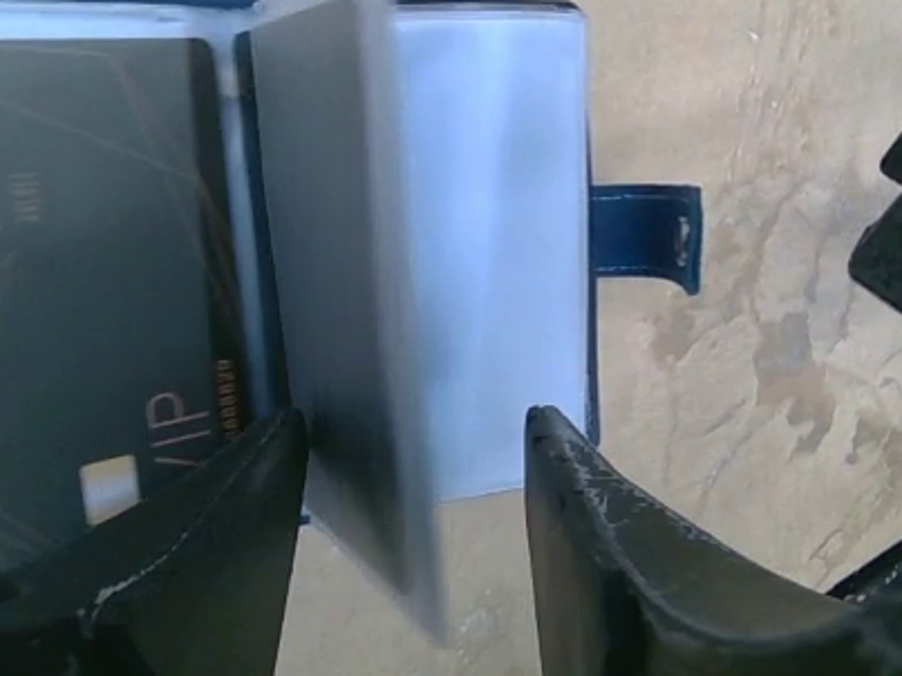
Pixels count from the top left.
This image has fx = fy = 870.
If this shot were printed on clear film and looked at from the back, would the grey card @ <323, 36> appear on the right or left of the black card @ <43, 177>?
Left

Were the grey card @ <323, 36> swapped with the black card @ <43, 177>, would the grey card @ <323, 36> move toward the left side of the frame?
Yes

